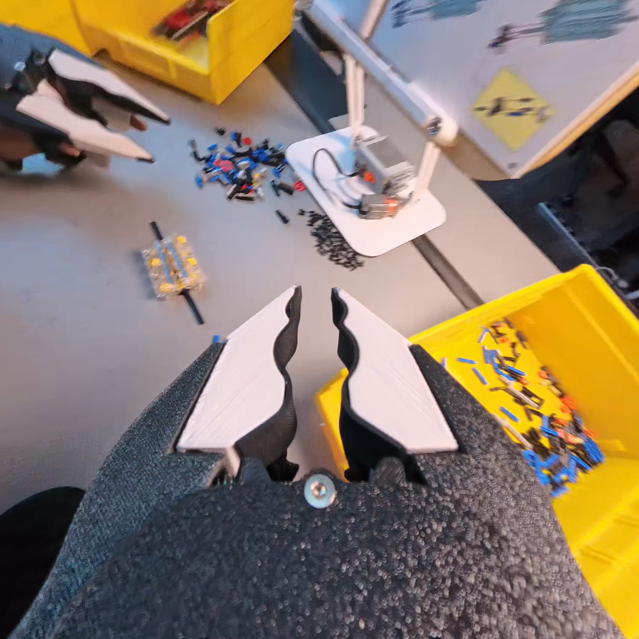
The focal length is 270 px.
### Check if the spot at (220, 389) is closer to camera than the assembly seen at (173, 266).
Options: Yes | No
Yes

### What's the range from the camera to the spot at (359, 154)?
Options: 7.2 in | 14.8 in | 1.7 in | 3.5 in
14.8 in

### I need the actual distance from the spot at (339, 13) to the assembly seen at (173, 266), not the on-screen one.
Options: 20.8 in | 11.5 in
11.5 in

